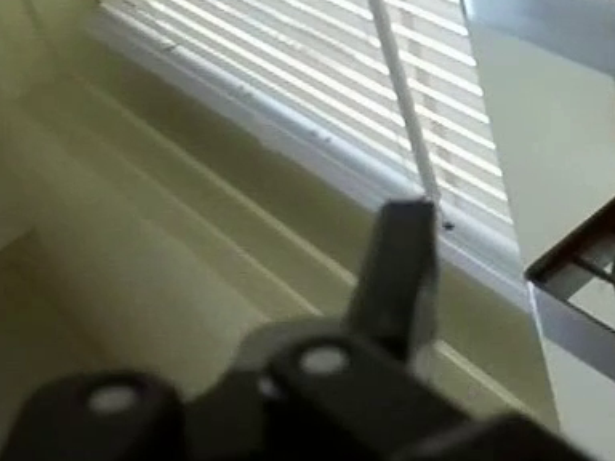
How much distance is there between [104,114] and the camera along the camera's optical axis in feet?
3.877

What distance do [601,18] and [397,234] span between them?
0.147 metres

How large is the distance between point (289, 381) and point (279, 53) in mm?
779

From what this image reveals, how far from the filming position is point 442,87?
2.286 ft

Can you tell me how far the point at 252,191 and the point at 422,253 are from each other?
0.875 metres

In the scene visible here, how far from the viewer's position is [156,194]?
1066mm

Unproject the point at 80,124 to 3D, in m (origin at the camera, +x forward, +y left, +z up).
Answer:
(1.178, 0.211, 0.104)

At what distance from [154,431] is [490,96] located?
39.9 centimetres

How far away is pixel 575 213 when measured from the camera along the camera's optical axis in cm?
50.1

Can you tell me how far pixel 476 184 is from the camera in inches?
29.10

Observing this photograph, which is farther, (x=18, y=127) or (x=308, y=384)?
(x=18, y=127)

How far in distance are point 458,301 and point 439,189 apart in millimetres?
89

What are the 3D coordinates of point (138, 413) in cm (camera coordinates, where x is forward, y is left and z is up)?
(11.0, 1.4, -1.6)

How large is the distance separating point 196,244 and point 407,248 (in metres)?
0.883

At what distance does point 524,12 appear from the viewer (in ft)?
0.950

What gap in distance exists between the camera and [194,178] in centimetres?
106.4

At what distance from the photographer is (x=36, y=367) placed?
5.534 feet

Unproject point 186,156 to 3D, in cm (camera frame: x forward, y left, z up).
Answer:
(107.9, 10.4, 6.8)

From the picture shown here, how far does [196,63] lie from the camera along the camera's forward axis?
1048 mm
